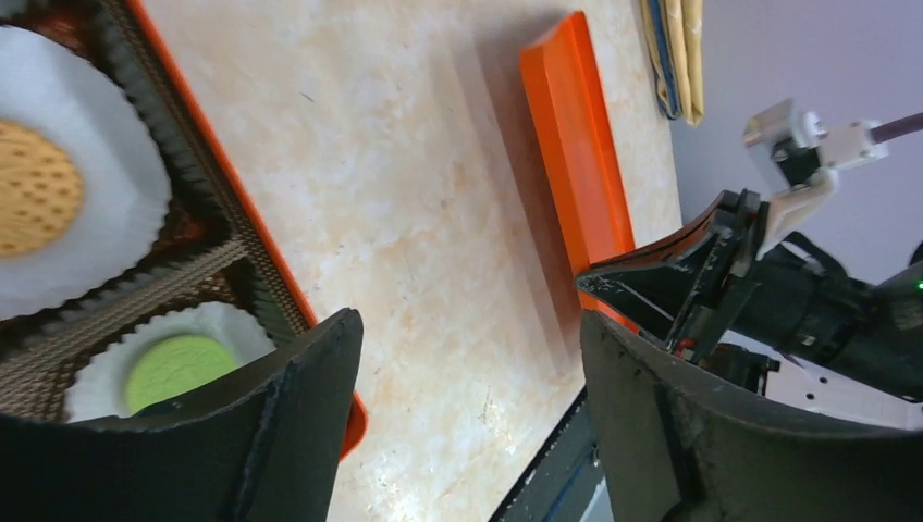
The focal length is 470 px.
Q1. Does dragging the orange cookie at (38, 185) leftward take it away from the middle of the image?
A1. yes

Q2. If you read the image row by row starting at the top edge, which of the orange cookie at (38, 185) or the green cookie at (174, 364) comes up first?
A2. the orange cookie

